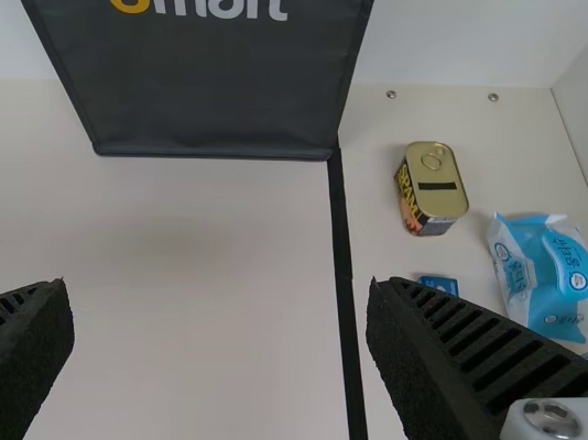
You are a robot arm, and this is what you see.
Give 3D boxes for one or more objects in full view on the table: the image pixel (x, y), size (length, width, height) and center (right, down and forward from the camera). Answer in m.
yellow tin can: [431, 189]; [0.103, 0.062, 0.044]; [0.150, -0.031, 0.516] m

